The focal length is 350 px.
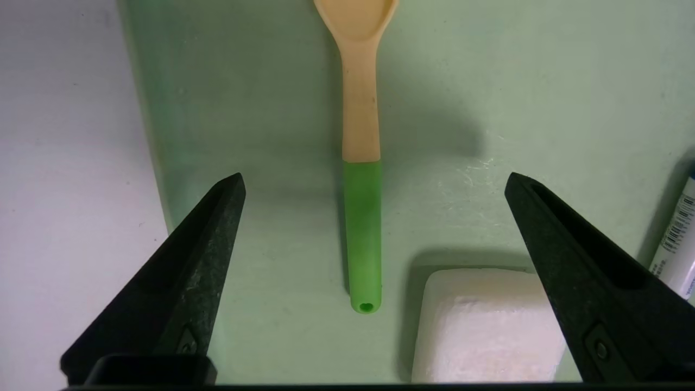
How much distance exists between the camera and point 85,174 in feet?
0.480

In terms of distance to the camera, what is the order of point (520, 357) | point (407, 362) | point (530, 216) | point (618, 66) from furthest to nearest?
1. point (407, 362)
2. point (520, 357)
3. point (618, 66)
4. point (530, 216)

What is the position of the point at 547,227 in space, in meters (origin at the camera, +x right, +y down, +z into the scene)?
(0.057, 0.010, 0.097)

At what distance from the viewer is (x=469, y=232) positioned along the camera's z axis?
15.8cm

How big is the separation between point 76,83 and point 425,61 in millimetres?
132

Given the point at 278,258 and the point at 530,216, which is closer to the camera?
the point at 530,216

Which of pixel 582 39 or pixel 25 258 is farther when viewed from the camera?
pixel 25 258

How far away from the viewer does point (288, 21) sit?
0.123 m

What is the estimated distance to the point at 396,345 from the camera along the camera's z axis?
18.4 centimetres

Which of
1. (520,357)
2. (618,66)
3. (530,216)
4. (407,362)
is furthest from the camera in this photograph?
(407,362)

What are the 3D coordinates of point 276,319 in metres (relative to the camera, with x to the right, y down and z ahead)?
(-0.034, 0.064, 0.176)

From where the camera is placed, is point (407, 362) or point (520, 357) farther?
point (407, 362)

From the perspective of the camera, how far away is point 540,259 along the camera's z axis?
103 mm

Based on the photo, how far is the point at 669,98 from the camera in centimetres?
13.4

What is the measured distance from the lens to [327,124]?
137 mm

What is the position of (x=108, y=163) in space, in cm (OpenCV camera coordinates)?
(-9.8, -1.2, 14.4)

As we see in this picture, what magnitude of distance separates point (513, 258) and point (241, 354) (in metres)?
0.147

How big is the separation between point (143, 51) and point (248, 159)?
5.4 cm

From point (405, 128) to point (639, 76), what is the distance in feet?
0.294

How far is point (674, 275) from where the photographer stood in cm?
15.2

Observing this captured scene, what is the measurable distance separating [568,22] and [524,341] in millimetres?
127

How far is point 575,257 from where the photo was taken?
3.30 inches

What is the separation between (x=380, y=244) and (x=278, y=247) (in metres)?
0.047
